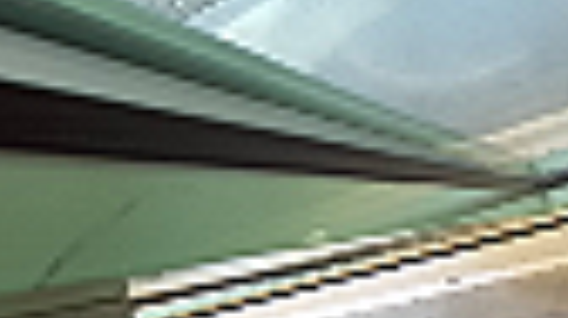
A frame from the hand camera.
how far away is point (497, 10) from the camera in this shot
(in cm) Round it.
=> ~99 cm
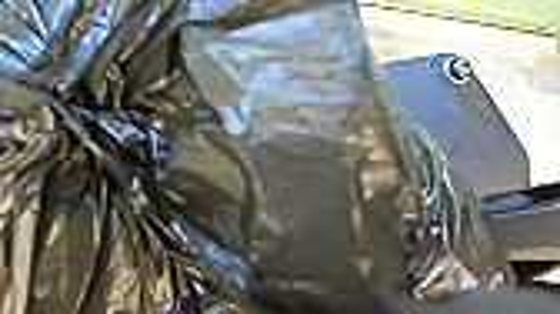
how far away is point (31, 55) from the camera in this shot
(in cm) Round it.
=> ~13 cm
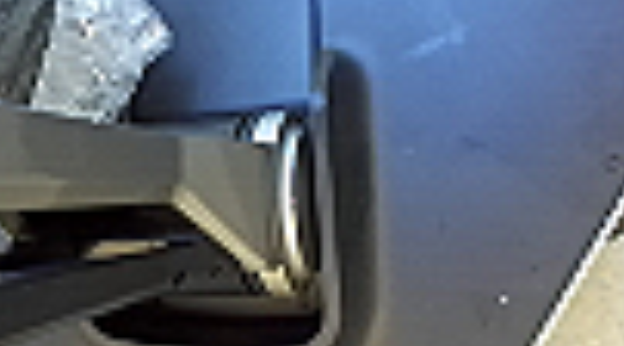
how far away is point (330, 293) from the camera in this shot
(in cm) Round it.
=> ~37 cm
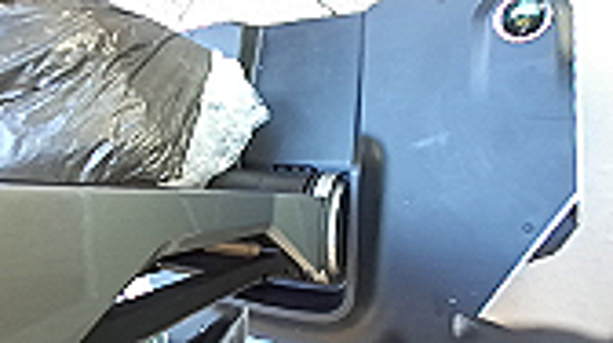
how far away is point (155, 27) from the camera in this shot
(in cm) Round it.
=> ~32 cm
